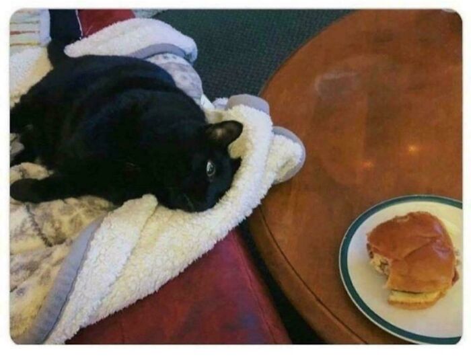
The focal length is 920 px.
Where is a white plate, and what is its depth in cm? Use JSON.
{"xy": [374, 282], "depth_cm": 139.3}
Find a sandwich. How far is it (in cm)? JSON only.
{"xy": [414, 259], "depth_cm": 134.6}
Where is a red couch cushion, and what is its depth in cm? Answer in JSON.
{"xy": [198, 306], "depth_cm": 135.1}
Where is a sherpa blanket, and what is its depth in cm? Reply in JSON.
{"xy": [131, 234], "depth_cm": 142.8}
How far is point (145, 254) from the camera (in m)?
1.413
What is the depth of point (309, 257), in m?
1.441
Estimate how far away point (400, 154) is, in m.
1.567
